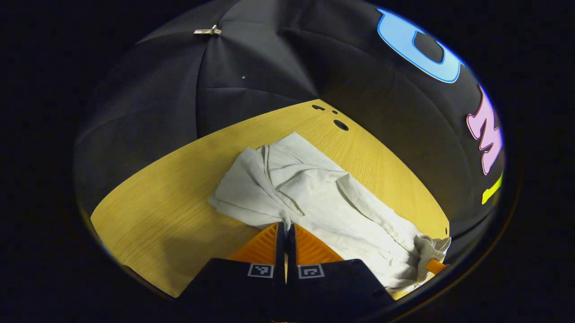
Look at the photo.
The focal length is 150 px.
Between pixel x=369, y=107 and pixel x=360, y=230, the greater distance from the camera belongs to pixel x=369, y=107.
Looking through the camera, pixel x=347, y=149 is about 32 cm away.
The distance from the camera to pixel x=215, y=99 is 41 cm.
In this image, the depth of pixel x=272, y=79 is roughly 44 cm.
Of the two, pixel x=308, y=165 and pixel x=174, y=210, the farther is pixel x=308, y=165.
